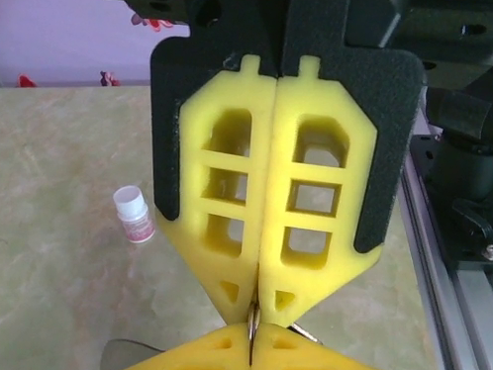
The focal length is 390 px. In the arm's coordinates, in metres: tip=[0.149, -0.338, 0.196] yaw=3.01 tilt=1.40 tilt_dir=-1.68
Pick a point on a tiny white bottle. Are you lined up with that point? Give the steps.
Tiny white bottle: pixel (133, 212)
Going straight down, the gripper lands at: (251, 320)
Gap right in the image ≈ -0.123 m
Gap up in the image ≈ 0.209 m
Image right, in the arm's axes = (cos(yaw), sin(yaw)) = (cos(3.01), sin(3.01)) = (-0.991, 0.131)
Image up, in the arm's axes = (-sin(yaw), cos(yaw)) = (-0.131, -0.991)
Move = gap right × image right + gap up × image up = -0.123 × (-0.991, 0.131) + 0.209 × (-0.131, -0.991) = (0.095, -0.223) m
Target = tip + move = (0.149, -0.338) + (0.095, -0.223) = (0.244, -0.561) m
Distance to move = √(0.095² + (-0.223)²) = 0.242 m
Lined up (within 0.02 m)? 0.242 ≥ 0.02, so no
